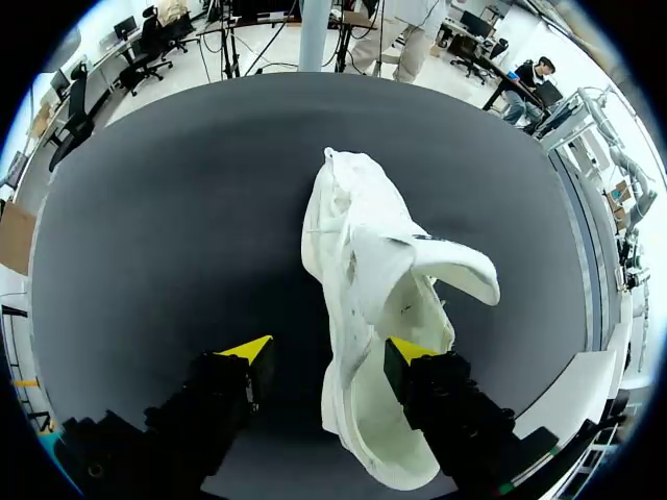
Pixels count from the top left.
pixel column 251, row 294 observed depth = 20 cm
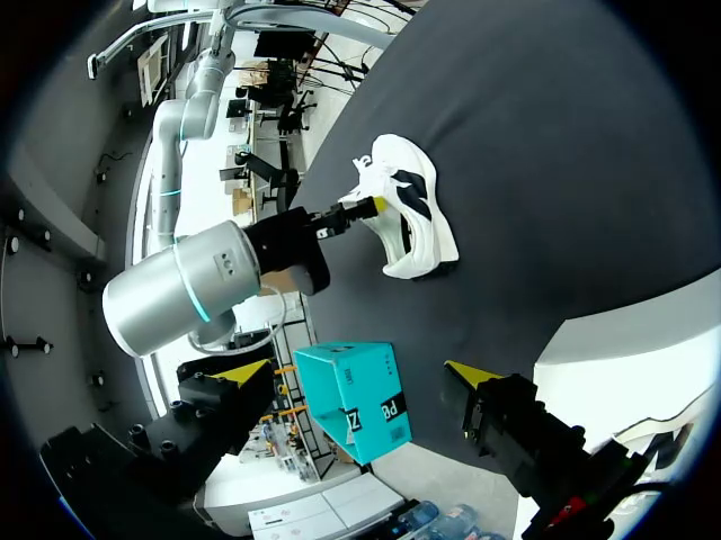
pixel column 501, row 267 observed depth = 30 cm
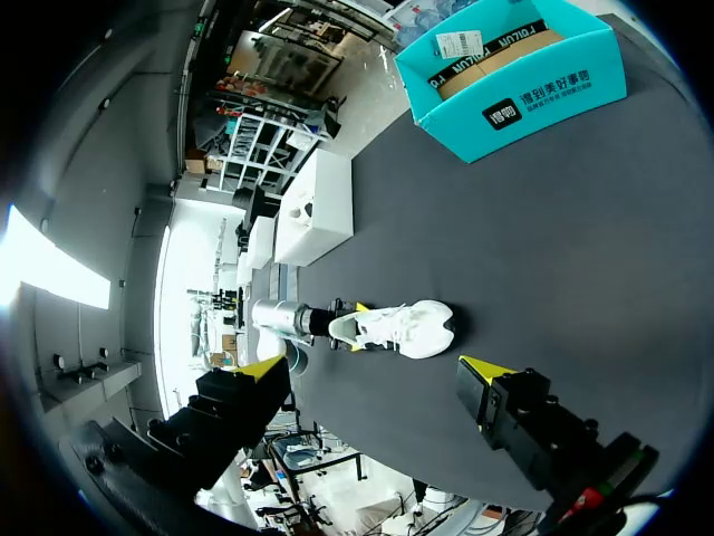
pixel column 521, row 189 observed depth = 32 cm
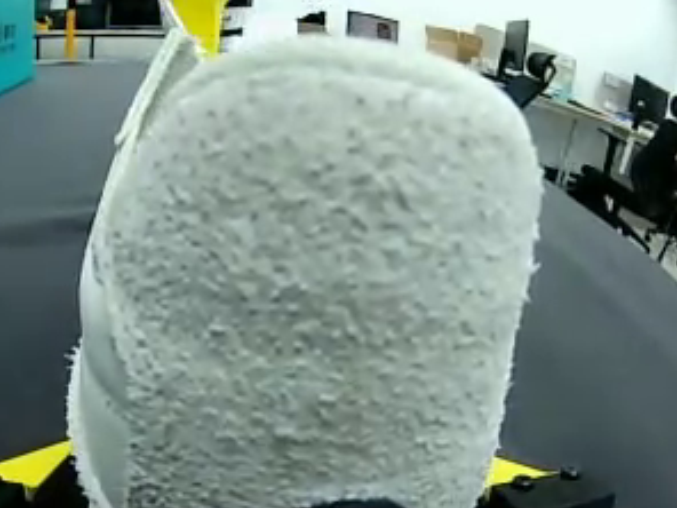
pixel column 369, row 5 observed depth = 296 cm
